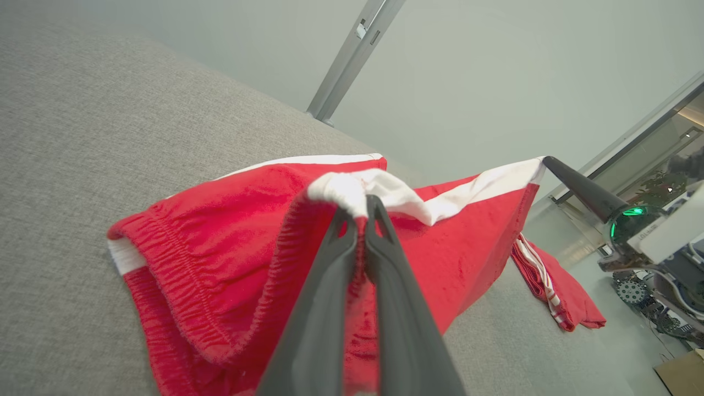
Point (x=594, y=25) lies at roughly 680 millimetres from the camera.
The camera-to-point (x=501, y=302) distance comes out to 327 millimetres.
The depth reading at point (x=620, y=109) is 857 millimetres.
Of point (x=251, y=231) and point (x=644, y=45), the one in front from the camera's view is point (x=251, y=231).
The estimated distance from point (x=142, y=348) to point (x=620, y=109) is 1280 millimetres.
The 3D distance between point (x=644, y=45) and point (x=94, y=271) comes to 1225 millimetres.
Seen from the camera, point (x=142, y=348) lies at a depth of 122 millimetres.
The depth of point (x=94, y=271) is 130 millimetres.
